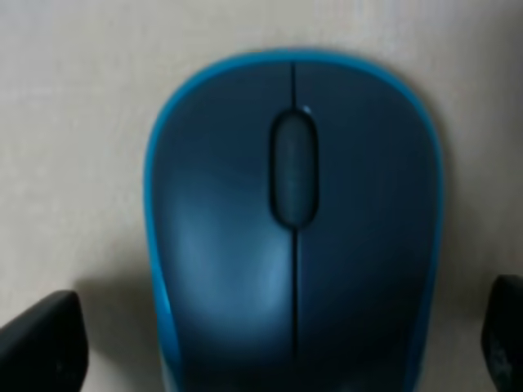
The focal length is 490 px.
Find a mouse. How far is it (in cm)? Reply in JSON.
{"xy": [292, 177], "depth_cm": 9.5}
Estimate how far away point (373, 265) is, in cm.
9.7
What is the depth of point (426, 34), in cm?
10.3
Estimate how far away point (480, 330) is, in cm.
12.9
